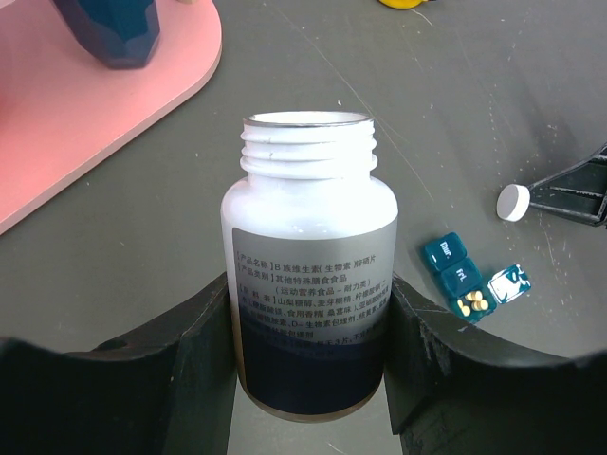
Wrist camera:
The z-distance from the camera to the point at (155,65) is 365 mm.
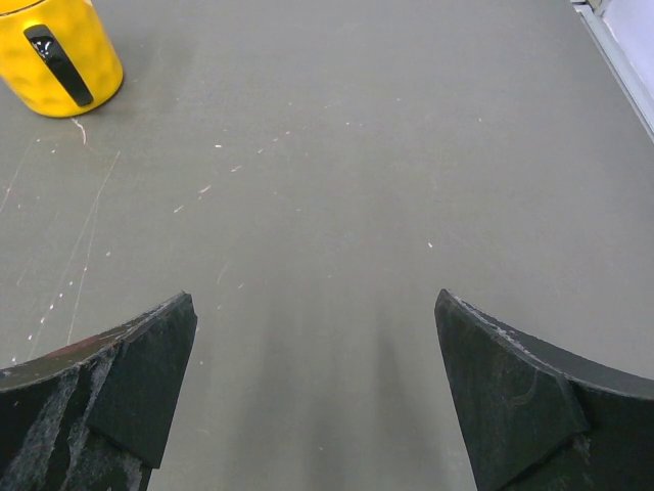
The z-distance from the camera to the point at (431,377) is 210 mm.
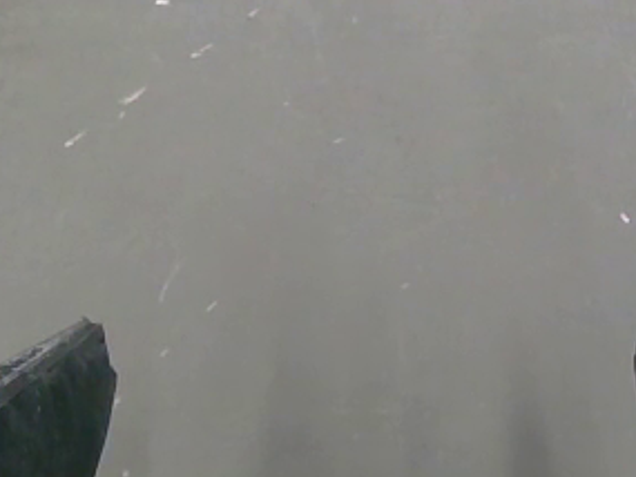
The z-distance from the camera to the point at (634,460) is 210 mm.
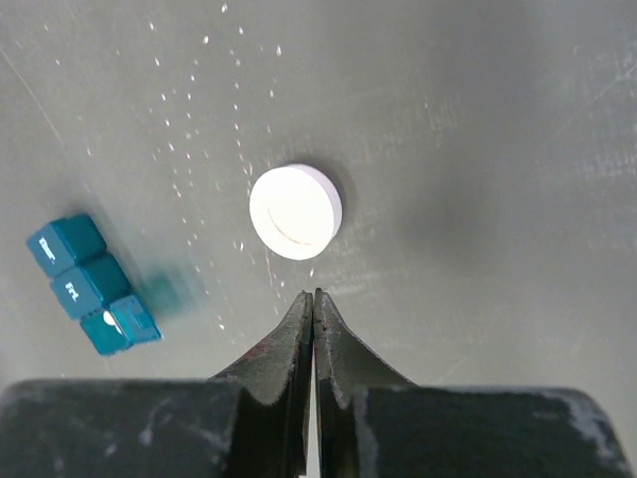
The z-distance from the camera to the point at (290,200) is 177 mm.
